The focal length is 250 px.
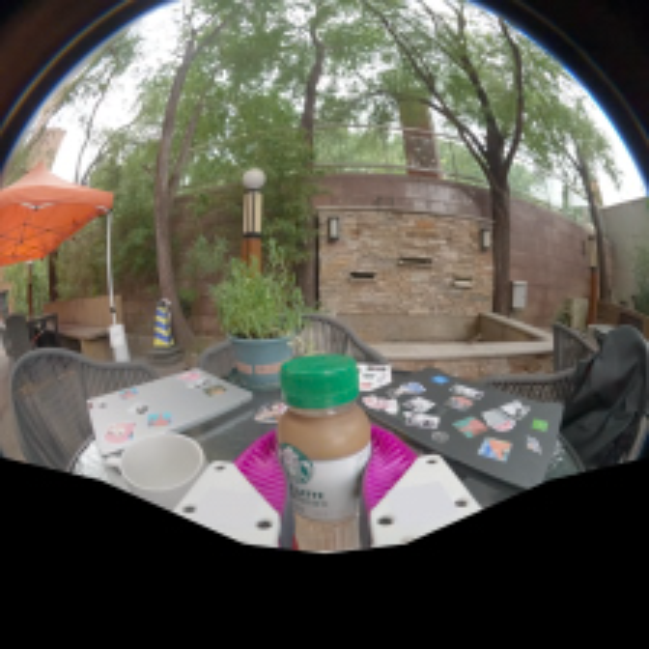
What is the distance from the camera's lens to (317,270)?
324.8 cm

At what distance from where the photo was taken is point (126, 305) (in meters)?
3.377

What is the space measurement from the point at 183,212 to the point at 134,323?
205.8 centimetres

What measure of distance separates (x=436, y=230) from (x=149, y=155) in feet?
14.626

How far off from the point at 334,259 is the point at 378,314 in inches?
35.91

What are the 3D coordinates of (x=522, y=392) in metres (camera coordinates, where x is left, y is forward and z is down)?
(-0.560, 0.526, 0.196)

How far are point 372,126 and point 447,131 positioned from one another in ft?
4.077

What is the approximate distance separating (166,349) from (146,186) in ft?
7.981

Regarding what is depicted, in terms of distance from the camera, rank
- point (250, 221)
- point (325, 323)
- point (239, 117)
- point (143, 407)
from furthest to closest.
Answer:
point (239, 117) > point (250, 221) > point (325, 323) > point (143, 407)

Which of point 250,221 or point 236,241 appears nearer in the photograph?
point 250,221

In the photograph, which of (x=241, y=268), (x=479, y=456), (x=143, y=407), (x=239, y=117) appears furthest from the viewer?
(x=239, y=117)

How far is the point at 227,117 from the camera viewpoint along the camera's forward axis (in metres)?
2.575

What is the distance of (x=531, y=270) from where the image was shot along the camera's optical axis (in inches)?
119.06

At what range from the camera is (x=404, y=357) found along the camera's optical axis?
156.6 cm

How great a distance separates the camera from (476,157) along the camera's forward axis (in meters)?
2.539

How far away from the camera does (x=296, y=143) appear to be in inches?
95.71

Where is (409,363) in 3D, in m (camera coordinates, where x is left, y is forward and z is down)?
(-0.549, 1.551, 0.259)

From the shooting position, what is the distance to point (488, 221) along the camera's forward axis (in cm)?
289.5

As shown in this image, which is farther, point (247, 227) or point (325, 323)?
point (247, 227)

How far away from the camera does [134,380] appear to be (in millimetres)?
618

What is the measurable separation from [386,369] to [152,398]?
0.521m

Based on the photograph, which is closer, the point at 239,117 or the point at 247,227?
the point at 247,227

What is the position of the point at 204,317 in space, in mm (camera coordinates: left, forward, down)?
(1817, 3548, -90)
